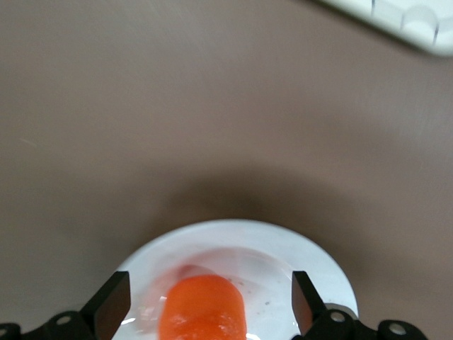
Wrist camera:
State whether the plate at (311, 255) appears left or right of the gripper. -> To bring the tool in line with the plate at (311, 255), nudge it right.
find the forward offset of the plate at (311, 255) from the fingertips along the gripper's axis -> The forward distance from the fingertips along the gripper's axis to the plate at (311, 255) is 2.6 inches.
